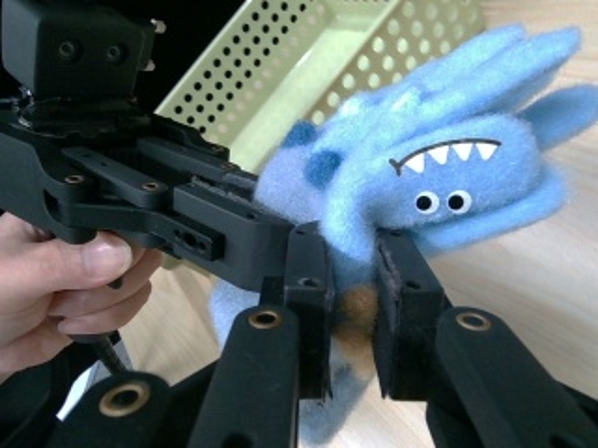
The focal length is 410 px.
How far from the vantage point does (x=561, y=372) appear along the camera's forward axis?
17.4cm

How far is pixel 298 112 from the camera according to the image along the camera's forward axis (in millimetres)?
401

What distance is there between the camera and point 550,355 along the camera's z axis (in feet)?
0.589

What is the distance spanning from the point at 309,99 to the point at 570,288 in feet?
0.939

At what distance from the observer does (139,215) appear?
0.124m

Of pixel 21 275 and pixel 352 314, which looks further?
pixel 21 275

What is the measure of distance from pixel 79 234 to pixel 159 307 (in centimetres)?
26.5

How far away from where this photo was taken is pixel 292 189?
0.373ft

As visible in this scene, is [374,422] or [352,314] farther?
[374,422]

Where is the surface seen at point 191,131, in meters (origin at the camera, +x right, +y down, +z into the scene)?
(-0.049, -0.043, 0.187)

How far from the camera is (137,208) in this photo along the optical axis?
12.4 cm

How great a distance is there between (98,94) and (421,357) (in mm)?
176

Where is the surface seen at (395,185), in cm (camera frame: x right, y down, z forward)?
(2.1, -0.8, 8.9)

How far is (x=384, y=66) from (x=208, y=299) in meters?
0.227

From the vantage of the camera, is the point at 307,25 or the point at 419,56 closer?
the point at 419,56

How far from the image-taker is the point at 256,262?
0.115 metres

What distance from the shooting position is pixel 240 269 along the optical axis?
119 mm

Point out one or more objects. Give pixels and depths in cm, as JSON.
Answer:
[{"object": "basket", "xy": [329, 56], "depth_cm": 41.4}]
